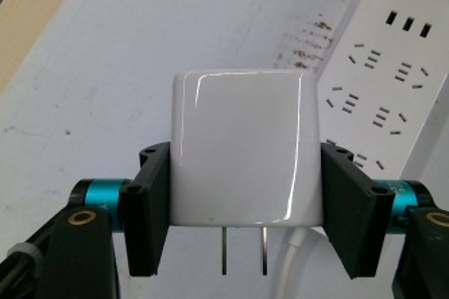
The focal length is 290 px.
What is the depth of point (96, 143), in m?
0.282
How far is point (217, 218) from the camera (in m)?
0.095
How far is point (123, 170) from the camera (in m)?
0.273
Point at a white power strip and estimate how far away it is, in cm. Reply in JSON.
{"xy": [380, 82], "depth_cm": 23.1}
